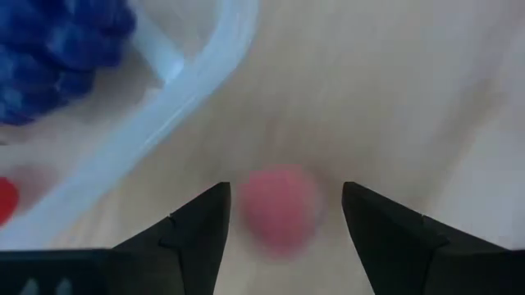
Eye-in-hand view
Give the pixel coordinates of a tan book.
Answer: can't see any tan book
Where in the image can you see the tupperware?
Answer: (177, 111)
